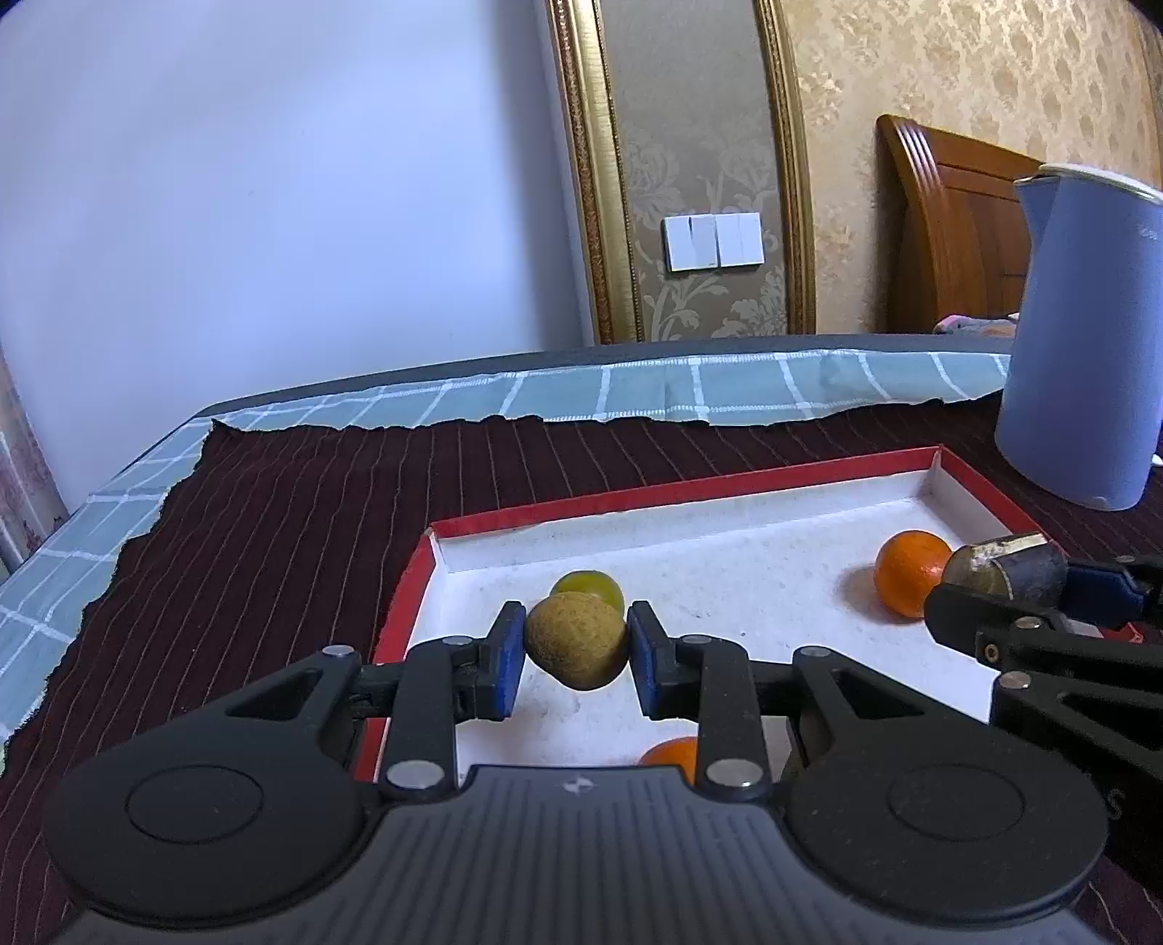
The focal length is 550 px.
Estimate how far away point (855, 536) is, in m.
0.272
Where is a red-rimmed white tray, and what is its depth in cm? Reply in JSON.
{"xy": [765, 559], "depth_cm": 27.0}
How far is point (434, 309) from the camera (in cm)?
86.1
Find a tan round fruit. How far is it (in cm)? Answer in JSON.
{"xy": [575, 634], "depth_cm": 13.3}
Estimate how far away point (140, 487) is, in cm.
48.2
